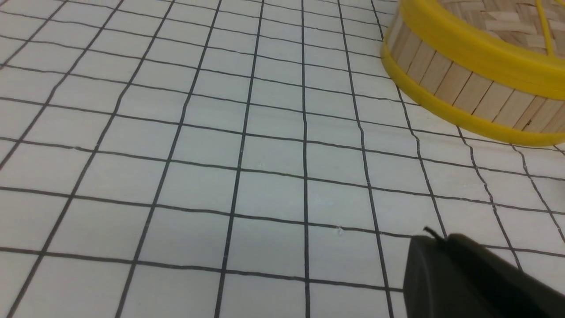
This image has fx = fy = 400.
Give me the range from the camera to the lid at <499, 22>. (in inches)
13

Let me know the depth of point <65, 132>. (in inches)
11

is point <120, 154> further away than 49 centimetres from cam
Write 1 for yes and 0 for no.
0

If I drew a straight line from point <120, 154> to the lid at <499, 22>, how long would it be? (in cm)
32

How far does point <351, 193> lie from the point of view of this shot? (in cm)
28

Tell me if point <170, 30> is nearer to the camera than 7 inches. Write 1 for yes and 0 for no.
0

